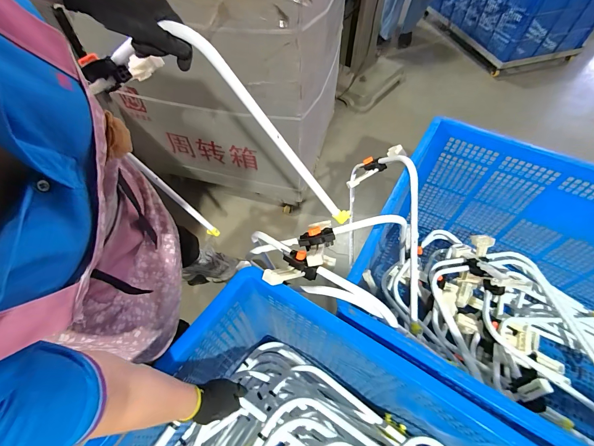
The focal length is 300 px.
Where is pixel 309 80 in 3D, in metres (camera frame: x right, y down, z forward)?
(0.036, -0.425, 0.900)

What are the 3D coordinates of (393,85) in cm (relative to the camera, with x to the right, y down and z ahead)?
(68.6, -97.5, 213.6)

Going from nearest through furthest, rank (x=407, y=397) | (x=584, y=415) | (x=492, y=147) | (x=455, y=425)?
(x=455, y=425) < (x=407, y=397) < (x=492, y=147) < (x=584, y=415)

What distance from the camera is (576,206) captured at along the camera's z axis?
0.871m

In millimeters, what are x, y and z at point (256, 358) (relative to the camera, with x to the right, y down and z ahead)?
(-122, 401, 892)

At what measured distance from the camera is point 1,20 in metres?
0.191

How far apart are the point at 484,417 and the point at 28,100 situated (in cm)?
65.9

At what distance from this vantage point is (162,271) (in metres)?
0.729

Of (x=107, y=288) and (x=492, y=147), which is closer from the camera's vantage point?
(x=107, y=288)

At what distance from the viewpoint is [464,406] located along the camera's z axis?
1.540ft

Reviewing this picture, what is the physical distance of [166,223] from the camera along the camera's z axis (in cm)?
76.8

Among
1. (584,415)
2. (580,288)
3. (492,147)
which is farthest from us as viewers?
(580,288)

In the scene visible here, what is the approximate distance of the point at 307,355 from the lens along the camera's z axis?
847 millimetres

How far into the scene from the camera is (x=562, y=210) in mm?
903

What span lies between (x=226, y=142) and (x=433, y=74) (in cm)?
194.9

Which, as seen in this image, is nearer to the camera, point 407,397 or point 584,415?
point 407,397

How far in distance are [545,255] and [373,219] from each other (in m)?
0.809

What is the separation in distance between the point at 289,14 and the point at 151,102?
0.606 m

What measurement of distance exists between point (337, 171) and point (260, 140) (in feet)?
2.251

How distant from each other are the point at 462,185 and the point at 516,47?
1.901 meters

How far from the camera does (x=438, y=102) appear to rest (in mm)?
2361

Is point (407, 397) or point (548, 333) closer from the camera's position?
point (407, 397)

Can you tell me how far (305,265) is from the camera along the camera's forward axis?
23.80 inches
